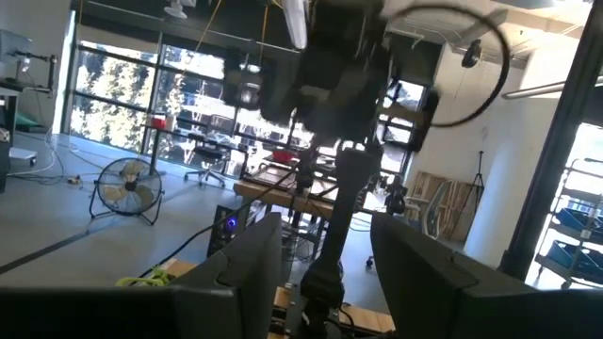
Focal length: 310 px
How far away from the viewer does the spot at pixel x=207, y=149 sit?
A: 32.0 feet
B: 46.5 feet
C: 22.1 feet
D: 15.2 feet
D: 15.2 feet
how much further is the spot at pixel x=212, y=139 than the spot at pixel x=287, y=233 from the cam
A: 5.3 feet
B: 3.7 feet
A: 5.3 feet
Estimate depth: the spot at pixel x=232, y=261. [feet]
0.2 feet.
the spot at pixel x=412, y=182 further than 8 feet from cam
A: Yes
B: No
A: Yes
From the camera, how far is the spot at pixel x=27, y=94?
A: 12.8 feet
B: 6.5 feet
A: 12.8 feet
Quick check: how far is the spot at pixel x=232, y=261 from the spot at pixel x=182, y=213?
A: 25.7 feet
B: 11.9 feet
B: 11.9 feet
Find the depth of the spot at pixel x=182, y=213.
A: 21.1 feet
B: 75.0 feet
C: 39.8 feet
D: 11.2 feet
D: 11.2 feet
